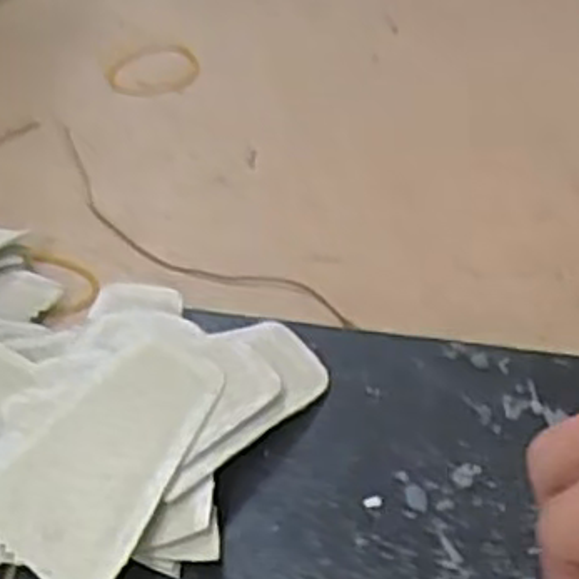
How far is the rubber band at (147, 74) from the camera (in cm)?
51.8
